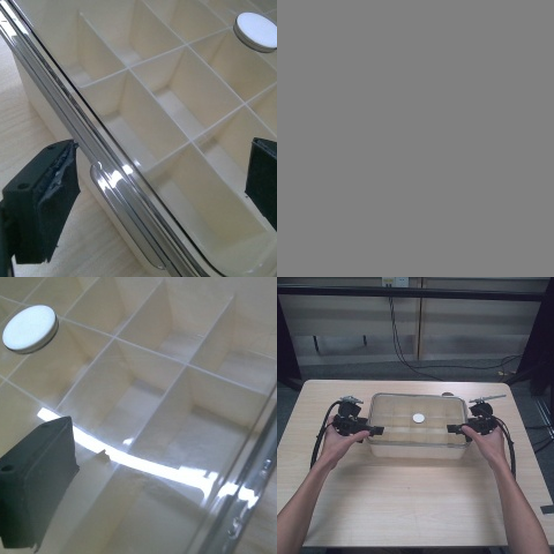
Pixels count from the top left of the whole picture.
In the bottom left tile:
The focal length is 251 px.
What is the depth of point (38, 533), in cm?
6.9
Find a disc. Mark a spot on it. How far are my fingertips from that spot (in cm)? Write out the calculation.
Where the fingertips would meet: pixel (173, 434), depth ≈ 11.2 cm
Disc: pixel (30, 328), depth ≈ 14.5 cm
Forward = object depth − fingertip depth = 14.5 − 11.2 = 3.3 cm
Right of the fingertips ≈ -8.1 cm
Down from the fingertips ≈ -5.9 cm
Distance = √(forward² + right² + down²) = √(3.3² + (-8.1)² + (-5.9)²) = 10.6 cm
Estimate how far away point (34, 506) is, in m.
0.067
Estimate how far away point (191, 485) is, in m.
0.160
